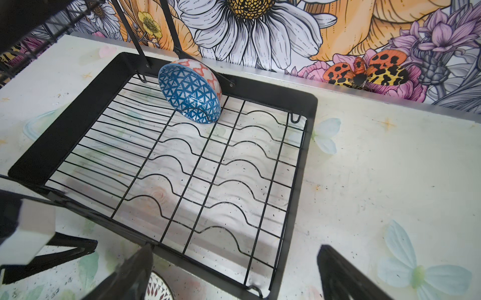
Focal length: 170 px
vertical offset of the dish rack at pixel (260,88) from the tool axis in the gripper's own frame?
0.057 metres up
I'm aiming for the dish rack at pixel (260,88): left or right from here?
Right
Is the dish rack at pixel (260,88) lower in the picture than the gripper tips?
No
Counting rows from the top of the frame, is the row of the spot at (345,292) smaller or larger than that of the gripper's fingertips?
Larger
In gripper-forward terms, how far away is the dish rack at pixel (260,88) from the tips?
About 0.263 metres
